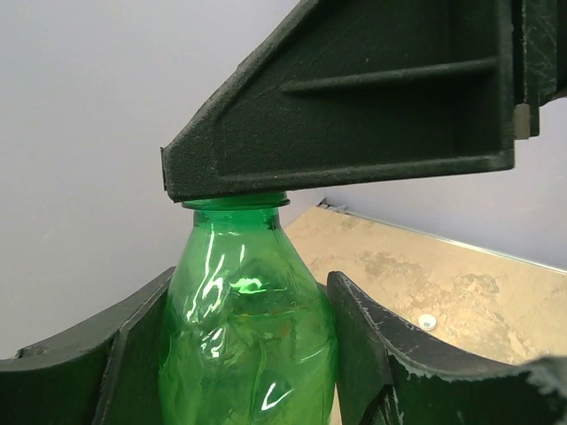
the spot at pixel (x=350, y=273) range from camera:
86.0 cm
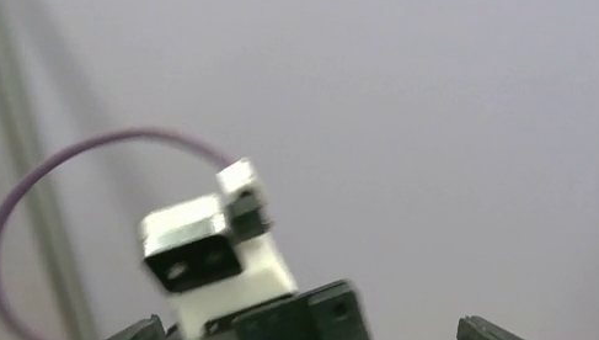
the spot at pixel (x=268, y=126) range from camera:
67.3 cm
